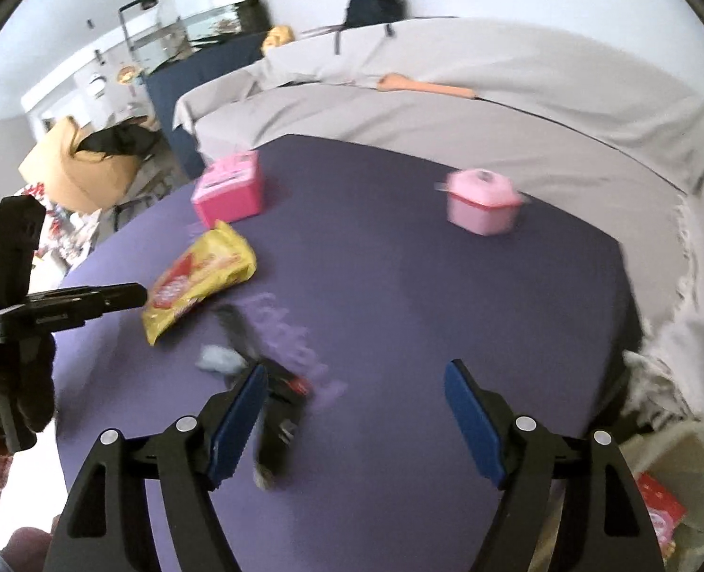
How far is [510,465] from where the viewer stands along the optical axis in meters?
0.057

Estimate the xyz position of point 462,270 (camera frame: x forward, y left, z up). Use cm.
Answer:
(21.1, -8.4, 1.2)

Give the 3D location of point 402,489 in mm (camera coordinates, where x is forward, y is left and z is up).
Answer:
(117, -25, -100)

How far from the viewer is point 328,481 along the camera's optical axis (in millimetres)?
125

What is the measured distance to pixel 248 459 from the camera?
0.446ft

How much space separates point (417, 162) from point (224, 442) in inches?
14.48

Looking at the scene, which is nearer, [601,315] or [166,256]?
[601,315]

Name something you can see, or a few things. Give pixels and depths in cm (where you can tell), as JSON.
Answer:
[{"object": "black wrapper", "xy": [279, 427], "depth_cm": 14.7}, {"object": "pale translucent bag", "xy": [676, 474]}]

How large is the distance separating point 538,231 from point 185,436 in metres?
0.292

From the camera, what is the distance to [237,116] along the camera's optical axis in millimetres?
1018

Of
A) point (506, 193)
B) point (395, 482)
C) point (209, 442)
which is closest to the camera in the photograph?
point (209, 442)

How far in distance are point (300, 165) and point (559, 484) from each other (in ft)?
1.466

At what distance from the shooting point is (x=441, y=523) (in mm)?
101

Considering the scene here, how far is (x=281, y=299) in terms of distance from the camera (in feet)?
0.710

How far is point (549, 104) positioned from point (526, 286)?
70.6 centimetres

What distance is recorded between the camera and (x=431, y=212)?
10.48 inches

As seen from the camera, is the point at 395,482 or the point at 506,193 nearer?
the point at 395,482

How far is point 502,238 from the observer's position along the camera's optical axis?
23.0cm
